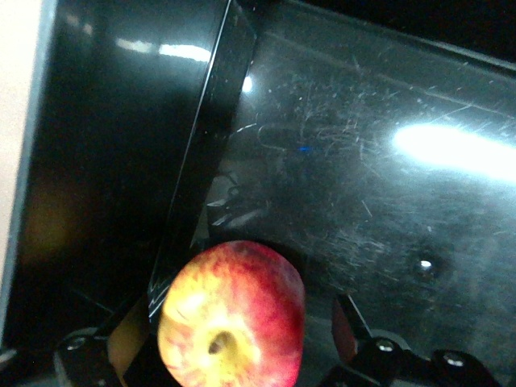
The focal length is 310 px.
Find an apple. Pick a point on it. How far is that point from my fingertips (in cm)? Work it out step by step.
Where the fingertips would meet: at (240, 315), depth ≈ 16.4 cm
Apple: at (231, 326), depth ≈ 12.8 cm
Forward = object depth - fingertip depth = 12.8 - 16.4 = -3.6 cm
Right of the fingertips ≈ -0.1 cm
Down from the fingertips ≈ -0.9 cm
Distance = sqrt(forward^2 + right^2 + down^2) = sqrt((-3.6)^2 + (-0.1)^2 + (-0.9)^2) = 3.7 cm
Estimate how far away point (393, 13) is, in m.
0.139
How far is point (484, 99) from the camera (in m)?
0.154
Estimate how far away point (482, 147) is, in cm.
15.8
